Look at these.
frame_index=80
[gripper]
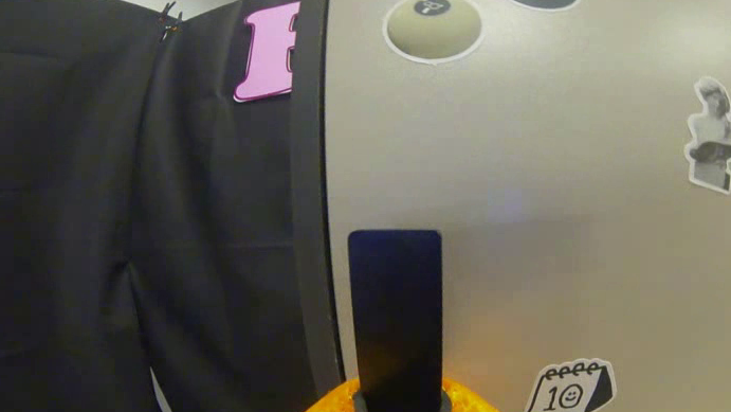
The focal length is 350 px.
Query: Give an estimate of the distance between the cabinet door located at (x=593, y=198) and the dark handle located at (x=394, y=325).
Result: 0.098 metres
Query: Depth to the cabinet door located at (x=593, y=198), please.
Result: 0.115 metres
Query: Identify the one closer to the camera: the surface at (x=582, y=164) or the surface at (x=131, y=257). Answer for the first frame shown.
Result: The surface at (x=582, y=164)
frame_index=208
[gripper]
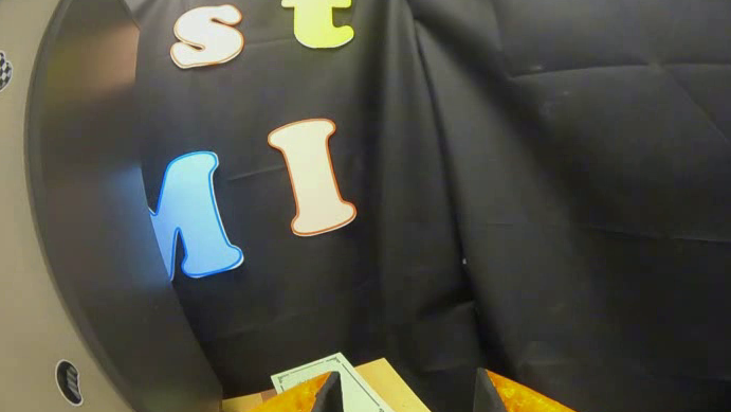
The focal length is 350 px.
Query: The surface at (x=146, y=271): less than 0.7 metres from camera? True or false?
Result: True
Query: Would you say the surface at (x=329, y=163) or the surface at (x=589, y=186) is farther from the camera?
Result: The surface at (x=329, y=163)
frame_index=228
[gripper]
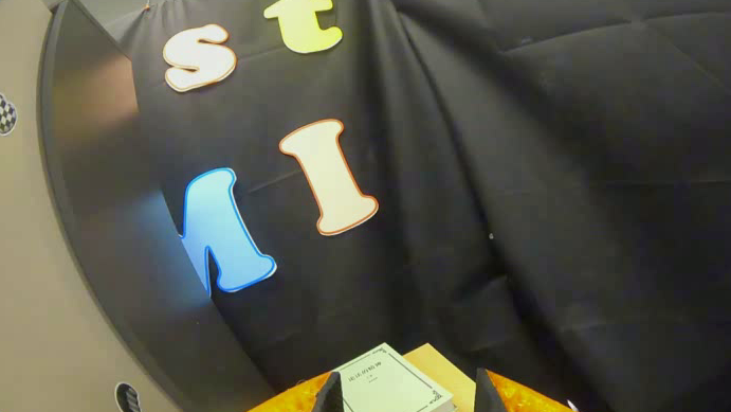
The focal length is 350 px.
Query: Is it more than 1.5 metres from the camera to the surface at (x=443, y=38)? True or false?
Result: False
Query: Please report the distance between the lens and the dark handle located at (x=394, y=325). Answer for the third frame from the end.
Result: 0.107 metres
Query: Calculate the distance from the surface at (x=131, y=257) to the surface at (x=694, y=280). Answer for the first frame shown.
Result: 1.154 metres
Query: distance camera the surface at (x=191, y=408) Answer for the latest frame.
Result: 0.252 metres
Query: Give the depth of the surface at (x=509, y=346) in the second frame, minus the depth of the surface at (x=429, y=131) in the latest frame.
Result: -0.129 metres
